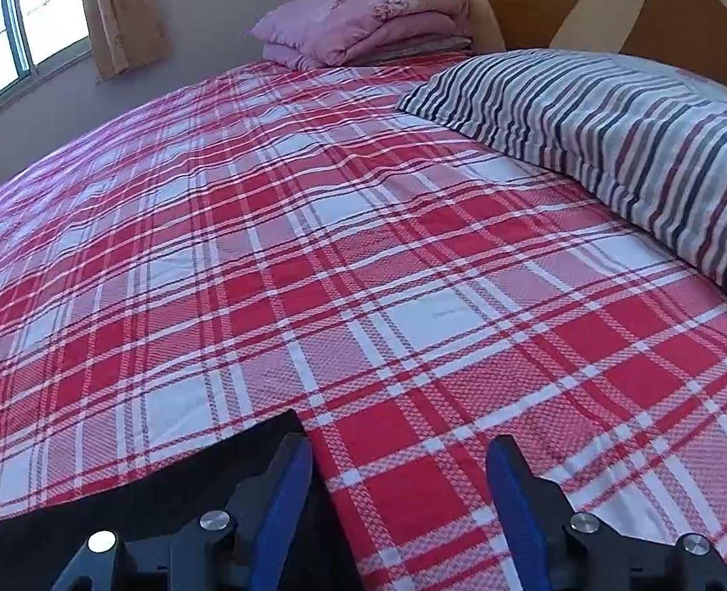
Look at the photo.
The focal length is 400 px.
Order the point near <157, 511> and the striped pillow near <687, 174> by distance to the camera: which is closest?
point near <157, 511>
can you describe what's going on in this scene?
a gripper with two dark blue and black fingers is over a bed covered in a red, pink and white plaid sheet, with a piece of black cloth at the lower left. a striped pillow lies on the right and some folded pink bedding sits at the far end. part of a window and a curtain show in the top left.
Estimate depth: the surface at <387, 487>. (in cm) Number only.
16
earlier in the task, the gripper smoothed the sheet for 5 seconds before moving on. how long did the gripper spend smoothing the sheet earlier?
5 seconds
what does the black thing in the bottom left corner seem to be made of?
fabric
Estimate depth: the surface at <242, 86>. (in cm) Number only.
83
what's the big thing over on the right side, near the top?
a striped pillow
